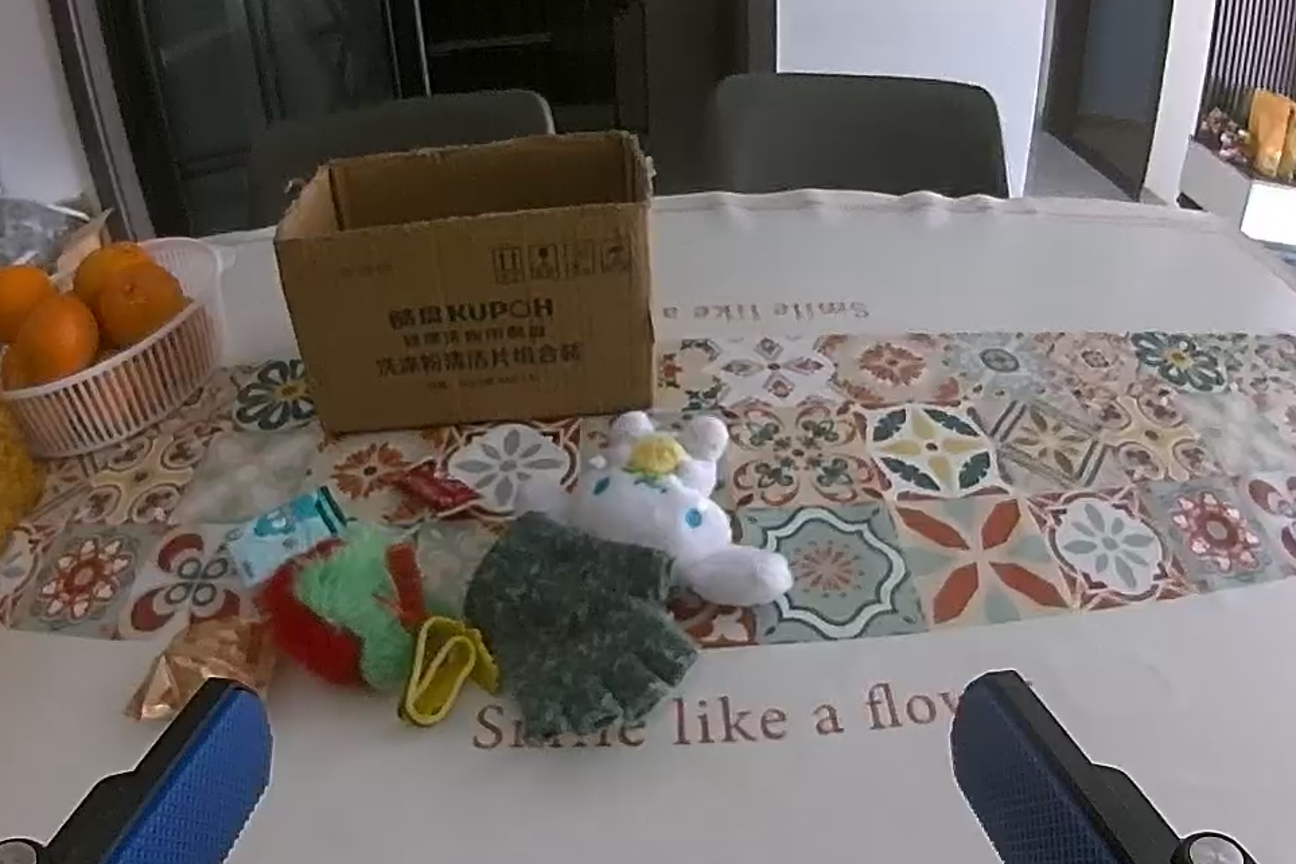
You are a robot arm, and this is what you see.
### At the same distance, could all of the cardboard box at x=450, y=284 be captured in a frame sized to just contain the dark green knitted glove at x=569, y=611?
no

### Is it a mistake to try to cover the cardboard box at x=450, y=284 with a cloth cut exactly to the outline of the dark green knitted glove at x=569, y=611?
yes

